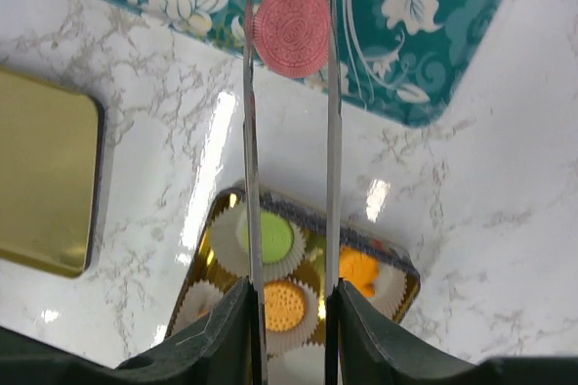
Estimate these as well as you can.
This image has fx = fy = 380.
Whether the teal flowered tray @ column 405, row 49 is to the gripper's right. Yes.
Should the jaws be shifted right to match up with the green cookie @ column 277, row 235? No.
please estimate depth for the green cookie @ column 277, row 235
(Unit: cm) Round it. 32 centimeters.
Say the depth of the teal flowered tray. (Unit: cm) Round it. 28 centimeters.
